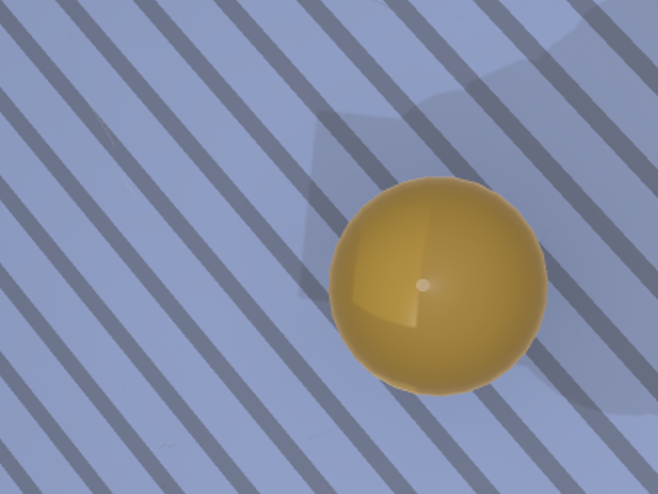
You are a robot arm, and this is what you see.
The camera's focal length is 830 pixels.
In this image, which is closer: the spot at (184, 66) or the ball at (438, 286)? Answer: The ball at (438, 286).
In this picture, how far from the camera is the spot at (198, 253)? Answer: Around 19.8 centimeters.
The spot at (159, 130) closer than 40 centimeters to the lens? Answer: Yep.
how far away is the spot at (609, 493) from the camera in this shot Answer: Around 17.2 centimeters.
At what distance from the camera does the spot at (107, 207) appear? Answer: Around 20.4 centimeters.
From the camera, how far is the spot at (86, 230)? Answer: Around 20.5 centimeters.
